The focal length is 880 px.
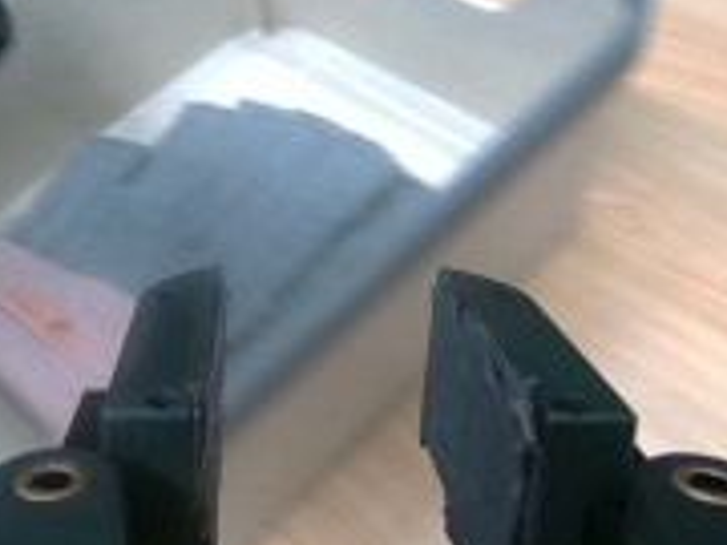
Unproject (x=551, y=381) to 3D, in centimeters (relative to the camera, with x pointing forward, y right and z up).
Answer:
(8.1, 1.6, -1.0)

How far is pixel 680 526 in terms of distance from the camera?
0.068 m

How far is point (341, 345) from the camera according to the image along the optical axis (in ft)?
0.680

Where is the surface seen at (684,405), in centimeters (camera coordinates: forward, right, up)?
(26.9, 9.2, -3.9)

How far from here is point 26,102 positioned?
0.323 metres

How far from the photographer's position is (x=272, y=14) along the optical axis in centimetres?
37.9

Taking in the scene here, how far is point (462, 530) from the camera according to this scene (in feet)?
0.311

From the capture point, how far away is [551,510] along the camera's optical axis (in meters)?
0.078

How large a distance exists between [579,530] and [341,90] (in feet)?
0.975

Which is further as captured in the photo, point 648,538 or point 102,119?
point 102,119

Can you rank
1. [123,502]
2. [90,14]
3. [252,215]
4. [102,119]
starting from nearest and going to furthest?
1. [123,502]
2. [252,215]
3. [90,14]
4. [102,119]

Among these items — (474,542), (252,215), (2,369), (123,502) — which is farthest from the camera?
(252,215)

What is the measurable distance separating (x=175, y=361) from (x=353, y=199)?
0.222m

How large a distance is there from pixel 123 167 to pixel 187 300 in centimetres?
22.6

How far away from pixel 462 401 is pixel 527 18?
0.223 meters

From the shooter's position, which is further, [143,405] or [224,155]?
[224,155]

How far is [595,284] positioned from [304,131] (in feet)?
0.369

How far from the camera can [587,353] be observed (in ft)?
0.922

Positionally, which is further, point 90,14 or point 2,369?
point 90,14

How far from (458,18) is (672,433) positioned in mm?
155

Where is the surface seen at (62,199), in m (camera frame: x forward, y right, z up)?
(0.297, -0.105, 0.026)

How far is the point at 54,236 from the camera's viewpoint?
0.934 ft

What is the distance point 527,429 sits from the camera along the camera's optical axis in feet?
0.258
